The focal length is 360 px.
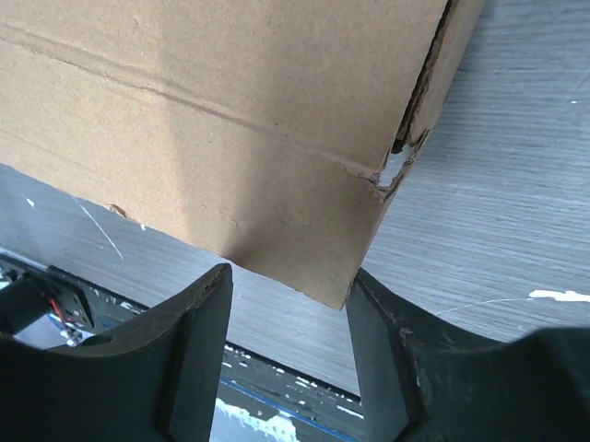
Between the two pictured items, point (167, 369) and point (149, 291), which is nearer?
point (167, 369)

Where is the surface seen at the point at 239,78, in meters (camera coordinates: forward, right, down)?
(0.093, -0.013, -0.038)

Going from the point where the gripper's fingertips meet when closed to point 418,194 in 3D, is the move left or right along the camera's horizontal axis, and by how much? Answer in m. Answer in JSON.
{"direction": "right", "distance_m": 0.069}

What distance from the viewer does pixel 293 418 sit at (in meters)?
0.36

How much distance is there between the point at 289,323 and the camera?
0.964 feet

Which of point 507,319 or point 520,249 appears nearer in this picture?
point 520,249

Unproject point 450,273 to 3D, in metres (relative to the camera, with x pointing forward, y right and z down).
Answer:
(0.202, 0.090, 0.027)

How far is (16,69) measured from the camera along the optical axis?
12.4cm

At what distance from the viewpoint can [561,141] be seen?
0.15 metres

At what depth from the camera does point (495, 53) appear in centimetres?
14.3

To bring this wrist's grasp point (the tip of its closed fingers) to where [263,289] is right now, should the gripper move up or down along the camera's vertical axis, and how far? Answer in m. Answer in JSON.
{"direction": "down", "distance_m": 0.033}

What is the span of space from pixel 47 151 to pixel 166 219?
0.06m

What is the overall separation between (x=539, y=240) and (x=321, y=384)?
0.22 meters

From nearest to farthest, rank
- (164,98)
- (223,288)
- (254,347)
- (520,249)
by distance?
(164,98) < (223,288) < (520,249) < (254,347)

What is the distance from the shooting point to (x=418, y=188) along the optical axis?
0.19 metres

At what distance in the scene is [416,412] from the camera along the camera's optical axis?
6.5 centimetres

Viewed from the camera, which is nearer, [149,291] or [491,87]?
[491,87]

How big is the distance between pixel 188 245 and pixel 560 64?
0.27 m

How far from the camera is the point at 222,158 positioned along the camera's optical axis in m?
0.11

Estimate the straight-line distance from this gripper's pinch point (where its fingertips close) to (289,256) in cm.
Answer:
3.3

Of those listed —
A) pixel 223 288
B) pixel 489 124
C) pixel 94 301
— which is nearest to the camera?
pixel 223 288

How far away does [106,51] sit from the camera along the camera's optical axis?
0.11 meters

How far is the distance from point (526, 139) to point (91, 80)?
0.550 feet

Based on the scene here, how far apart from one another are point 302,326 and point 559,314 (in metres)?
0.17

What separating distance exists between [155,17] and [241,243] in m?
0.07

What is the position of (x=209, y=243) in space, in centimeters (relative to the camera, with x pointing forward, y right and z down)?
(12.7, -2.8, 0.6)

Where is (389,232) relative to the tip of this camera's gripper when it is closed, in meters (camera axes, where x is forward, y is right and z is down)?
(0.058, 0.059, -0.014)
